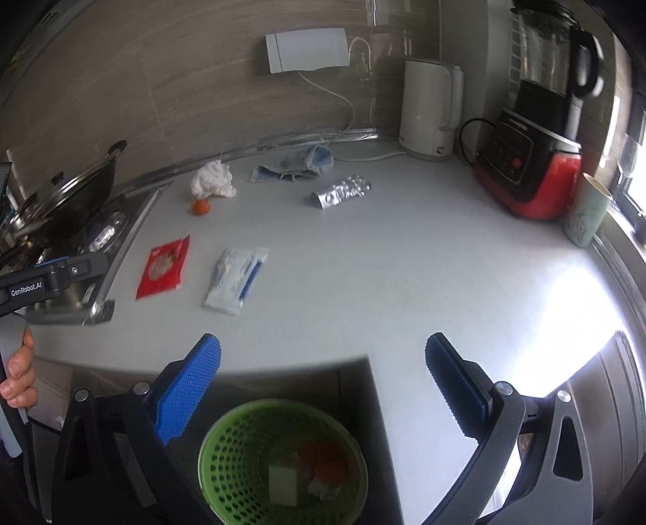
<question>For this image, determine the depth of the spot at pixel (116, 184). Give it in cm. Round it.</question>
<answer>59 centimetres</answer>
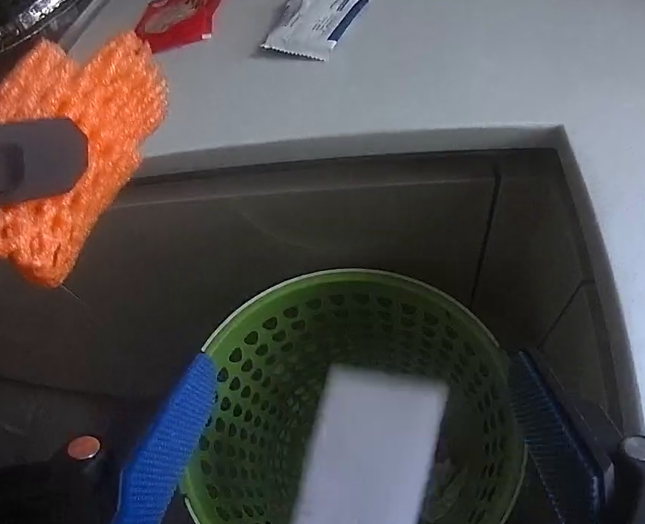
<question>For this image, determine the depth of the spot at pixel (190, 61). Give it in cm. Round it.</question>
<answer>32 centimetres</answer>
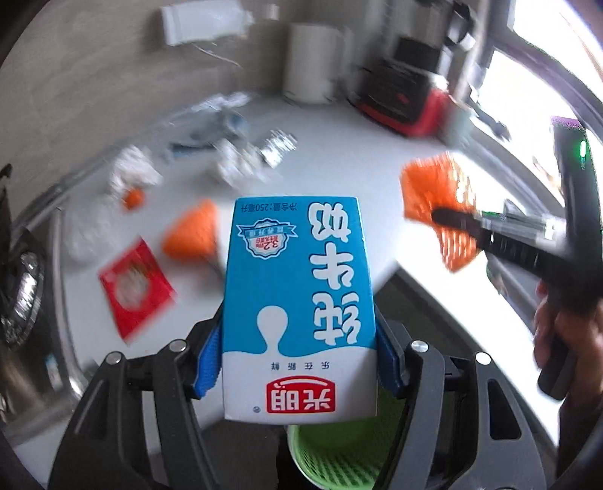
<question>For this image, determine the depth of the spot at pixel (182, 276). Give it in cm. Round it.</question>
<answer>25 centimetres</answer>
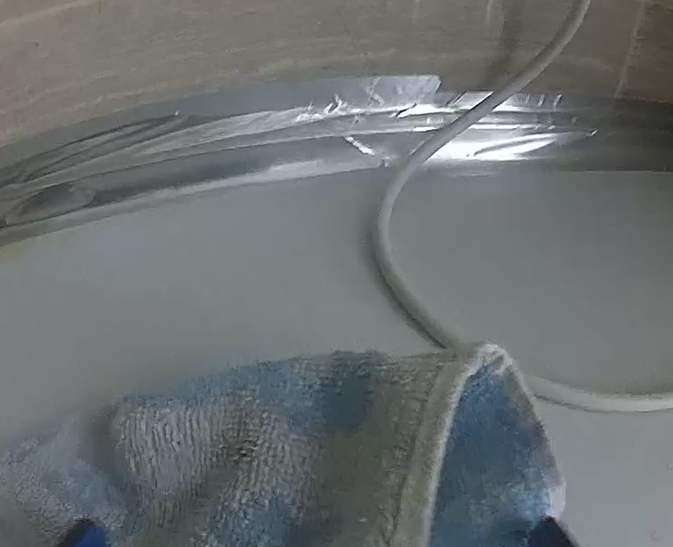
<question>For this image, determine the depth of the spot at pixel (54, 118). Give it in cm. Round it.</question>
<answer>21 centimetres</answer>
